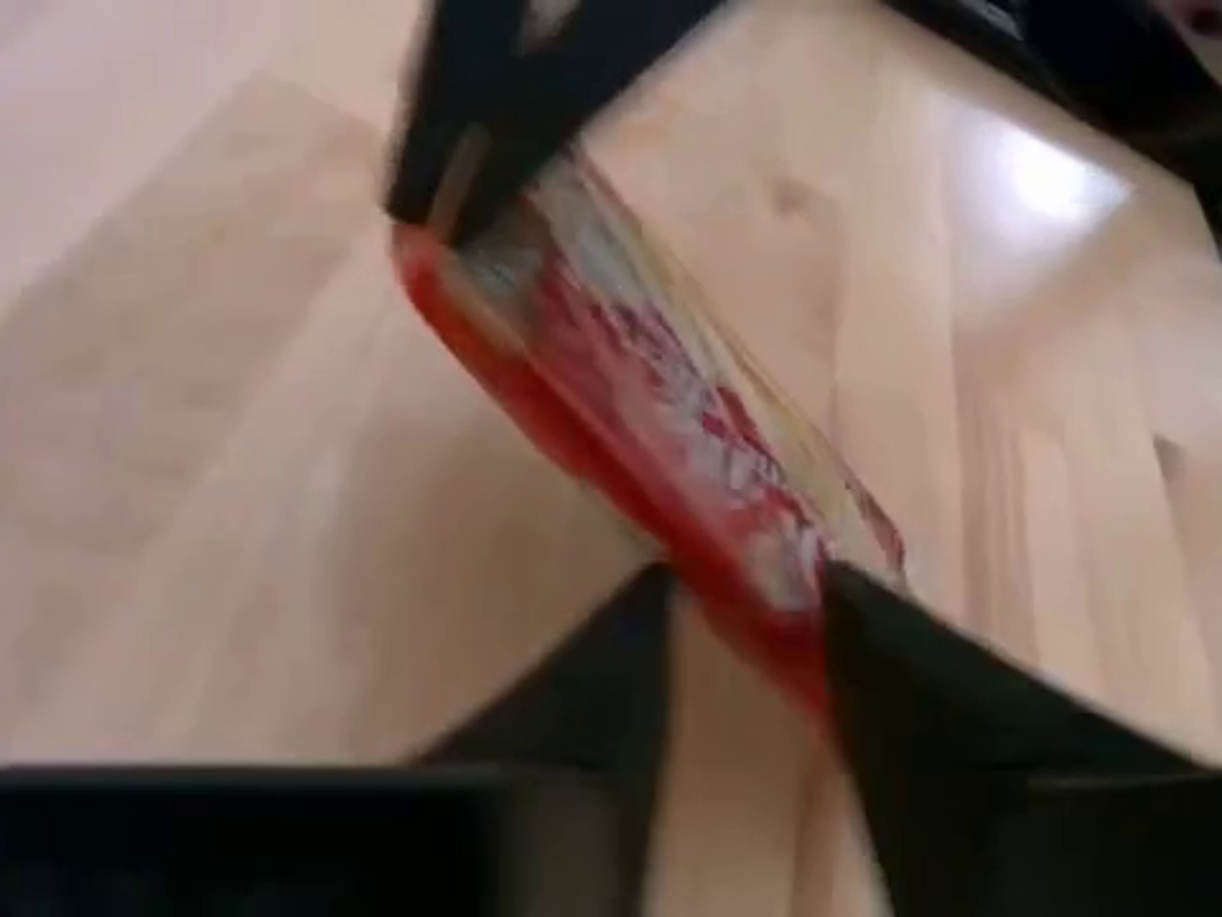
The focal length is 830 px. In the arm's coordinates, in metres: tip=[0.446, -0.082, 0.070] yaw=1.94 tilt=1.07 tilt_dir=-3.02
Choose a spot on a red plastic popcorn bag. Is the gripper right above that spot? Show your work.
Red plastic popcorn bag: pixel (556, 301)
Where the gripper would land: (744, 612)
Error right in the image ≈ -0.037 m
Error up in the image ≈ 0.015 m
Image right, in the arm's axes = (cos(yaw), sin(yaw)) = (cos(1.94), sin(1.94)) = (-0.361, 0.933)
Image up, in the arm's axes = (-sin(yaw), cos(yaw)) = (-0.933, -0.361)
Move = error right × image right + error up × image up = -0.037 × (-0.361, 0.933) + 0.015 × (-0.933, -0.361) = (-0.001, -0.040) m
Goal = tip + move = (0.446, -0.082) + (-0.001, -0.040) = (0.445, -0.122) m
Length of the move = √((-0.001)² + (-0.040)²) = 0.040 m
Lined up (within 0.02 m)? 0.040 ≥ 0.02, so no
